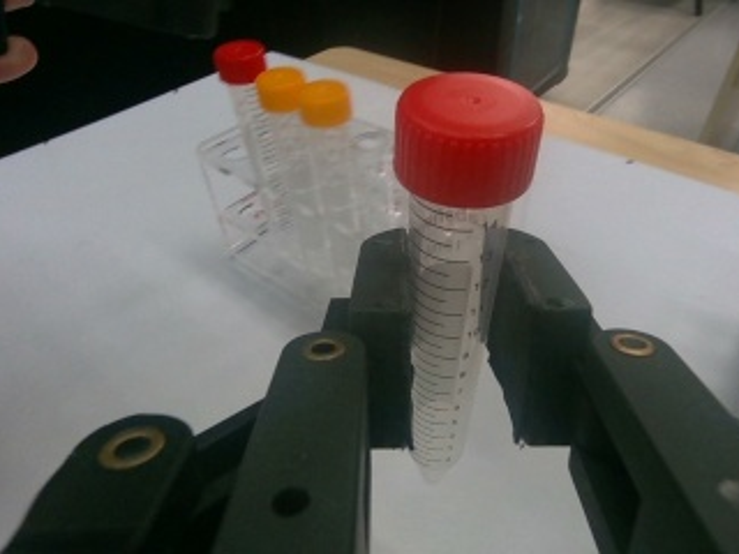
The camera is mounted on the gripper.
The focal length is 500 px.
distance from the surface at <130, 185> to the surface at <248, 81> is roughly 210 millimetres
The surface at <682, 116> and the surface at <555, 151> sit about 1886 millimetres from each other.
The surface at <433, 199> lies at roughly 71 millimetres from the camera.
